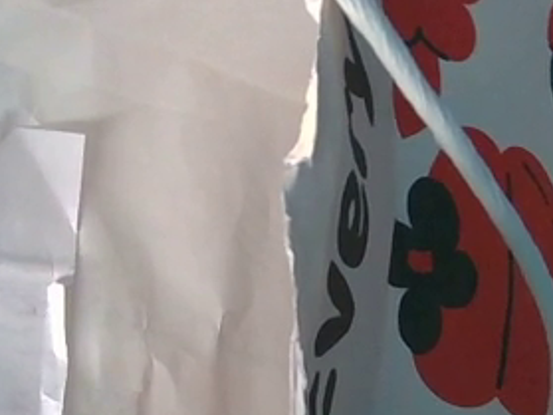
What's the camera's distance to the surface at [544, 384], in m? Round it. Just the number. 0.13
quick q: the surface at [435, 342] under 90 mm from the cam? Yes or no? no
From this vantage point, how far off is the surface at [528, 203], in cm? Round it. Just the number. 14
